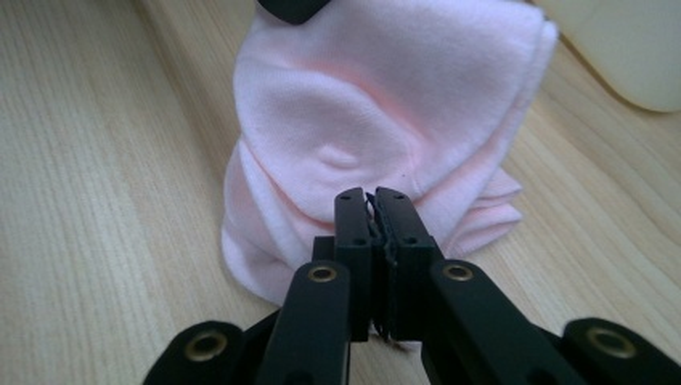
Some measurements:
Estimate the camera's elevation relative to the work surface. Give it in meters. 0.113
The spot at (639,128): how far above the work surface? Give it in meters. 0.000
